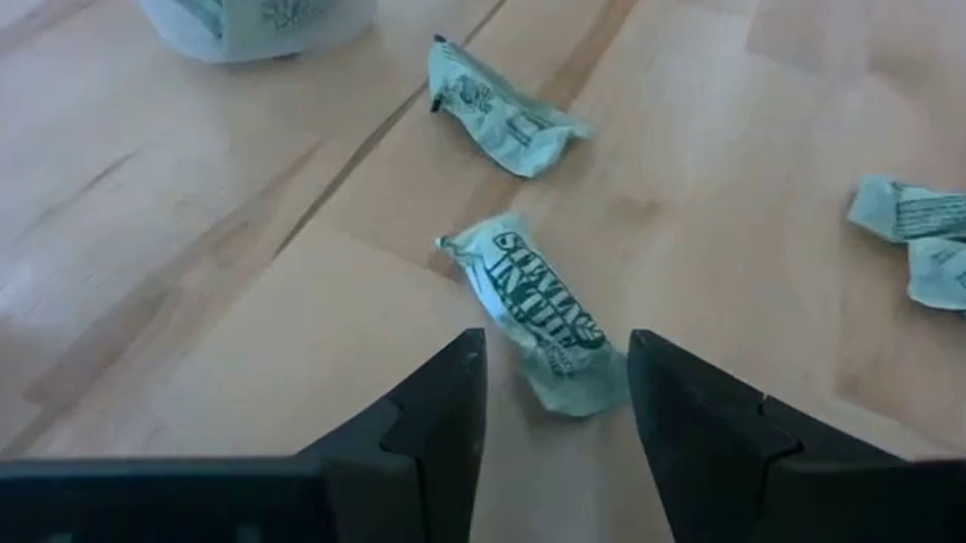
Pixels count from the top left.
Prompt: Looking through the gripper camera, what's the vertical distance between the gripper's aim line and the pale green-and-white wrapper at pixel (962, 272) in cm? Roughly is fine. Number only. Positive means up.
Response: 1

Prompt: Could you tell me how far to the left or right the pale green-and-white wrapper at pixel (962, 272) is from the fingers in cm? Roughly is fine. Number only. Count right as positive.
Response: 10

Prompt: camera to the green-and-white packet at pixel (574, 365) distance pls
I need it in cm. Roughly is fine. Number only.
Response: 11

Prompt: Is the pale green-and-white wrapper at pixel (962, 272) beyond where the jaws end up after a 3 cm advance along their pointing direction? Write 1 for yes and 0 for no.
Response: 0

